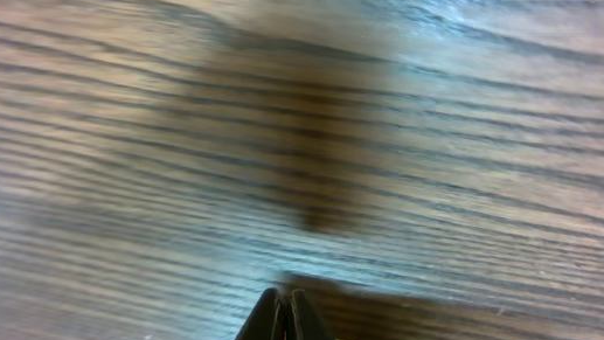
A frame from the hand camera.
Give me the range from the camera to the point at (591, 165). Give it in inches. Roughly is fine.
4 in

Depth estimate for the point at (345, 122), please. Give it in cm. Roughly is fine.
11 cm

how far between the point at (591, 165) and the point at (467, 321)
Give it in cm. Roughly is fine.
6 cm

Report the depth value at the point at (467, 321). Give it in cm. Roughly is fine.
12 cm

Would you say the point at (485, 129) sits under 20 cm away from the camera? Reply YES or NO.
YES

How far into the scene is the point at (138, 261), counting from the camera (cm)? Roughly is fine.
13 cm

